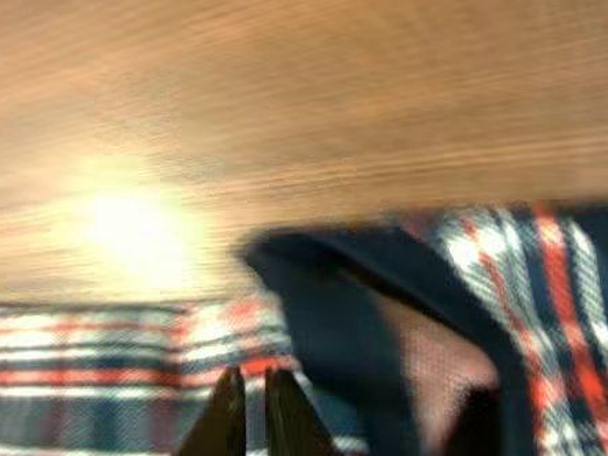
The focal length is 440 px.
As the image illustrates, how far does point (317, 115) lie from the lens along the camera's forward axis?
6.34 inches

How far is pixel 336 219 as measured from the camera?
6.24 inches

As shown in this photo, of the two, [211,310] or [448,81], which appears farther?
[211,310]

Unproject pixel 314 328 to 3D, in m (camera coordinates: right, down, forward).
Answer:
(0.003, 0.034, 0.153)

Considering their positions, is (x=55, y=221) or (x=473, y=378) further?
(x=55, y=221)

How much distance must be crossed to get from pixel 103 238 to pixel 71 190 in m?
0.028

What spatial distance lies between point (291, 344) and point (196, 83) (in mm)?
108

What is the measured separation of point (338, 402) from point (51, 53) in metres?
0.197

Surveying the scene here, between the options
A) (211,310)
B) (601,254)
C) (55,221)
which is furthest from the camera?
(55,221)

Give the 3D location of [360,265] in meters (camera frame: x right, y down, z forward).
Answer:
(0.018, 0.013, 0.151)

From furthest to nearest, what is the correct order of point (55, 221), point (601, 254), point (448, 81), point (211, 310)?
1. point (55, 221)
2. point (211, 310)
3. point (448, 81)
4. point (601, 254)

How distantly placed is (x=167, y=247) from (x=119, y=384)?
2.35 inches

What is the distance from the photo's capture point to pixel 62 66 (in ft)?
0.640

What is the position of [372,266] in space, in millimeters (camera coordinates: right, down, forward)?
(22, 13, 148)

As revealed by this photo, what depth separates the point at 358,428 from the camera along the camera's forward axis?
14.6cm

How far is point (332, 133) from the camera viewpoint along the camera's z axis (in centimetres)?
16.0

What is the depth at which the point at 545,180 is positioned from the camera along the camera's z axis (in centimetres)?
14.1

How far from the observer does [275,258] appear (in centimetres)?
16.4

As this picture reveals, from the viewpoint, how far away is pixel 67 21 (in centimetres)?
19.5

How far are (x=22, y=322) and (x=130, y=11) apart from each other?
15.1cm

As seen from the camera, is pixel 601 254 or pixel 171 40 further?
pixel 171 40

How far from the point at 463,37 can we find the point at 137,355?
0.168 meters

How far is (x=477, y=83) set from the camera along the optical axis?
0.482 feet
